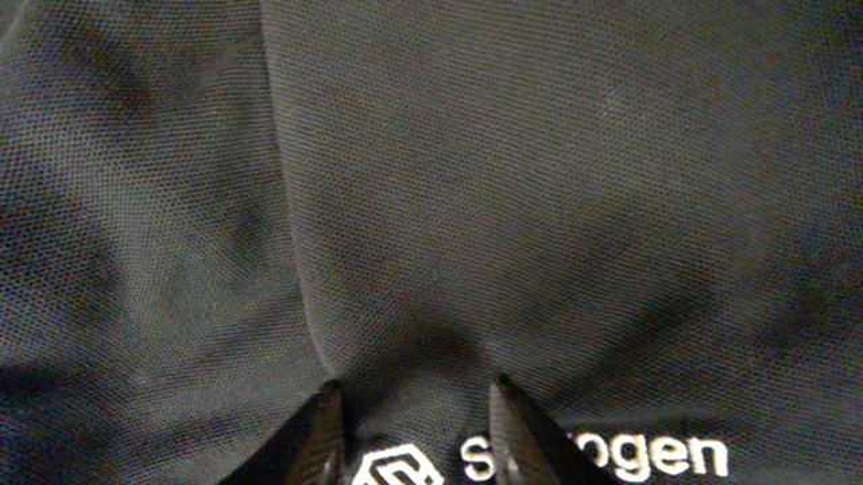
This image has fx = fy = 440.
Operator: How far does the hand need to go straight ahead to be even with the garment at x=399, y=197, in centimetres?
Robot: About 1.1 cm.
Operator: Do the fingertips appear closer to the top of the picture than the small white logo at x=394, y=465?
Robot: Yes.
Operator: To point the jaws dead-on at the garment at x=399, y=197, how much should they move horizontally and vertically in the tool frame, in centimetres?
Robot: Left: 0.5 cm, then up: 4.3 cm.
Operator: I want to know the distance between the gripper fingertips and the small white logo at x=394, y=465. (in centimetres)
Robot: About 1.5 cm.
